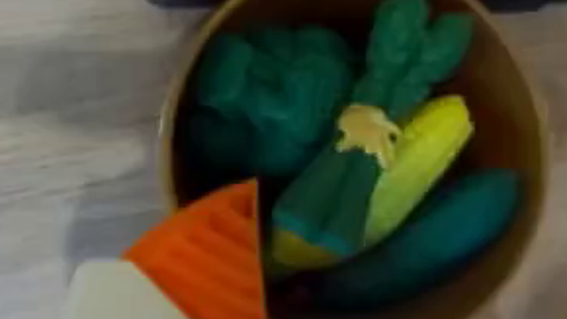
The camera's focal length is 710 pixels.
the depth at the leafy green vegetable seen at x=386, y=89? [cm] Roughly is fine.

24 cm

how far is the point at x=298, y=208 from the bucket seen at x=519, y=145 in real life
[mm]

93 mm

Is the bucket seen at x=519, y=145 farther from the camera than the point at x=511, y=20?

no

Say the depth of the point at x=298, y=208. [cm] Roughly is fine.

23 cm

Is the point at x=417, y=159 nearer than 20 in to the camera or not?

yes

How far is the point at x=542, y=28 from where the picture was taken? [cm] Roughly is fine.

37 cm

